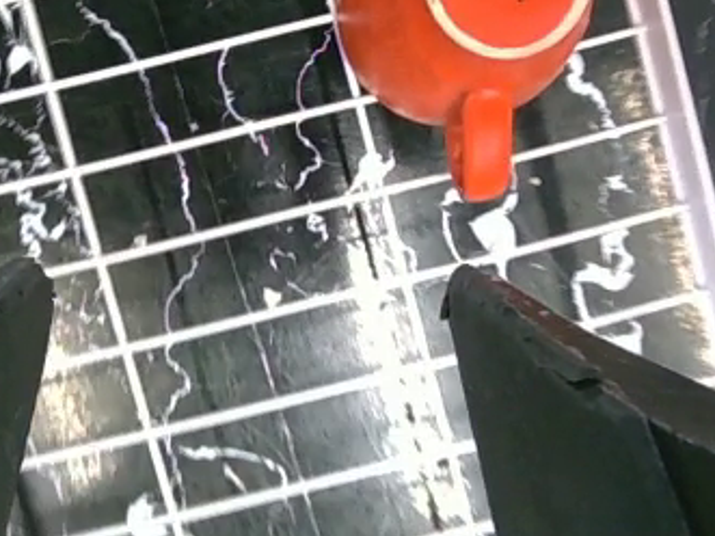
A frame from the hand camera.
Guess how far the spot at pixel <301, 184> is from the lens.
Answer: The distance from the camera to the spot at pixel <301, 184> is 28.7 cm.
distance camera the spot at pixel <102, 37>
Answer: The spot at pixel <102, 37> lies at roughly 27.0 cm from the camera.
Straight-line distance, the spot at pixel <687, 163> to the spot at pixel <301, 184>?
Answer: From the spot at pixel <687, 163> to the spot at pixel <301, 184> it is 11.9 cm.
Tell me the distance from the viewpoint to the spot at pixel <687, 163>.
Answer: Looking through the camera, the spot at pixel <687, 163> is about 24.9 cm away.
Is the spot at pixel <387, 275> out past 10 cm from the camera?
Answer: Yes
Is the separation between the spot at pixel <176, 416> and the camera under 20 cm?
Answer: No
